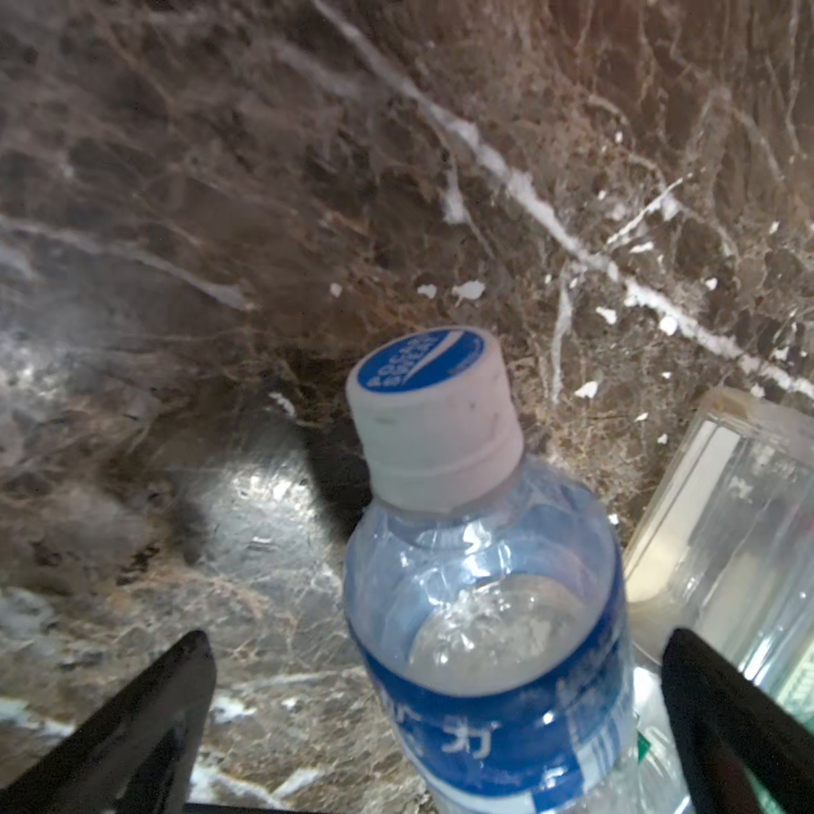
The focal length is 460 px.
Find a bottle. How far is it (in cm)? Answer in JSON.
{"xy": [484, 606], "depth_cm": 8.2}
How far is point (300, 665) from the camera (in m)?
0.136
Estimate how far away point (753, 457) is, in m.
0.146
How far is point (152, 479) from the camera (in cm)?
10.4
